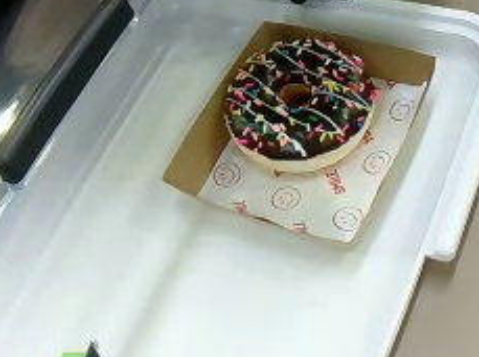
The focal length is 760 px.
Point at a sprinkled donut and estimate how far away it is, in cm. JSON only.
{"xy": [300, 99], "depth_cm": 46.8}
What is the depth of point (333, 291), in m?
0.425
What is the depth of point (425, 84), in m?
0.477
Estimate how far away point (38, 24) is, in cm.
36.0
